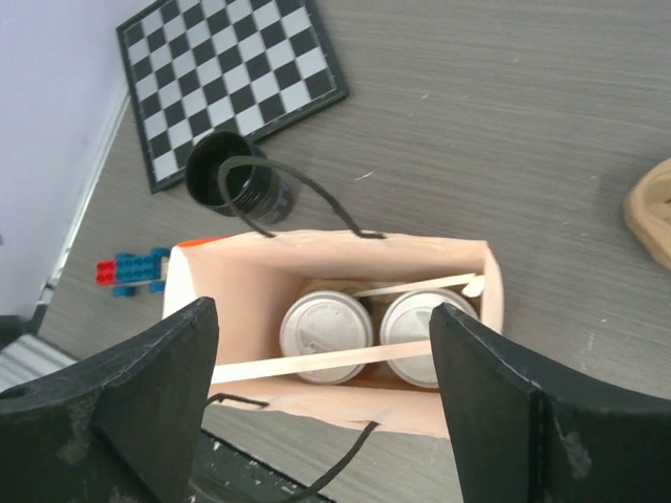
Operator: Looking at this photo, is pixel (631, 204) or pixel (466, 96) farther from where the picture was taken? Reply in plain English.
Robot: Farther: pixel (466, 96)
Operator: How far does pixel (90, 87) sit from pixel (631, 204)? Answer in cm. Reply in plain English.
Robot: roughly 78.0 centimetres
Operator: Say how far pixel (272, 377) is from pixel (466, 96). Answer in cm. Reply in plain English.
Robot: They're about 40.0 centimetres apart.
